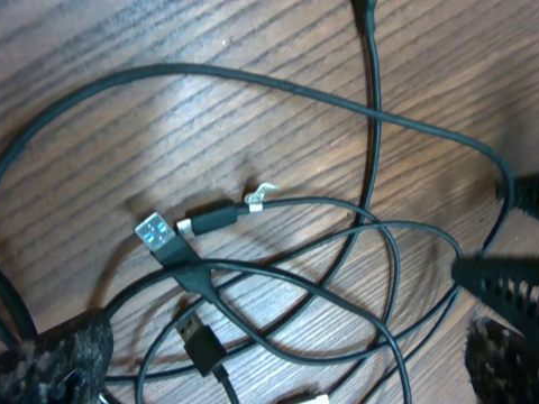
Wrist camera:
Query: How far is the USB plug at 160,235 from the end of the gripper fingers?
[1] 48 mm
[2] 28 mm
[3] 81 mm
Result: 3
